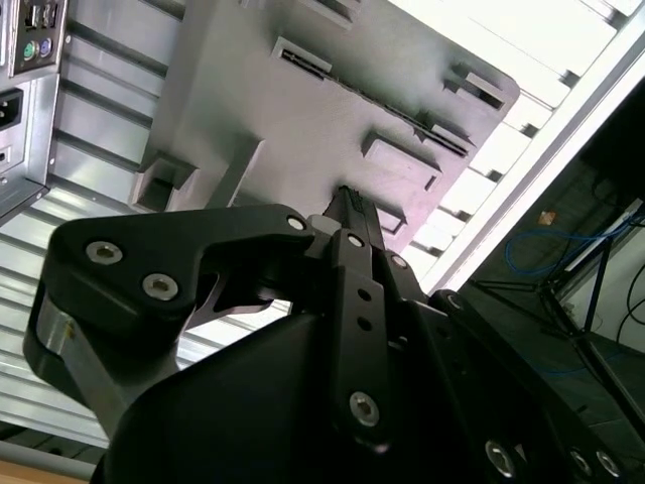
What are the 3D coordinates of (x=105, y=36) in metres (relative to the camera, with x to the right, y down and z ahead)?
(-0.142, -0.133, 0.259)

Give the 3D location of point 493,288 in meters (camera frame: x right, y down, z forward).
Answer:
(0.567, 0.165, 1.311)

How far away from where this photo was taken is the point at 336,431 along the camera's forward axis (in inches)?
2.39

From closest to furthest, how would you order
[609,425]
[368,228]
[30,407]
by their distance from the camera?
[368,228]
[30,407]
[609,425]

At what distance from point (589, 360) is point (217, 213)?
47.89 inches

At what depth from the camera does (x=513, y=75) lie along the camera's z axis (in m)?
0.264

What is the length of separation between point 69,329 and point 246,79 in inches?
8.89

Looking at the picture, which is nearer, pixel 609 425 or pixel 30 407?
pixel 30 407

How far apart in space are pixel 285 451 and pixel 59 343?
0.167 ft

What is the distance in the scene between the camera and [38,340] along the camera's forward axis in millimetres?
82

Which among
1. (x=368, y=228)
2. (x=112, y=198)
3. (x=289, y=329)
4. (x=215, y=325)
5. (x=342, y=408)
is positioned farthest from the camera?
(x=215, y=325)

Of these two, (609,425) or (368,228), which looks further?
(609,425)

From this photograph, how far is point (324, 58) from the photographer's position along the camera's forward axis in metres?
0.256

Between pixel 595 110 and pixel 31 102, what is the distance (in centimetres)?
38.7

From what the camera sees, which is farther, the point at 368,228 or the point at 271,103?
the point at 271,103

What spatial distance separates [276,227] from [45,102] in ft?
0.840

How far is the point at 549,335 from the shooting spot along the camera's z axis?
4.867 ft

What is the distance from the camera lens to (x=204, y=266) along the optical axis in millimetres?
94

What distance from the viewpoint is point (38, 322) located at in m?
0.081

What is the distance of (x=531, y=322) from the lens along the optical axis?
144.7 cm

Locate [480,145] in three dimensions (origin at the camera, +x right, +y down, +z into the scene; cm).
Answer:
(11.4, -6.7, 28.6)

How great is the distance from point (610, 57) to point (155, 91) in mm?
305

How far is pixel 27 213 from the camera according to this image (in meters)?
0.330
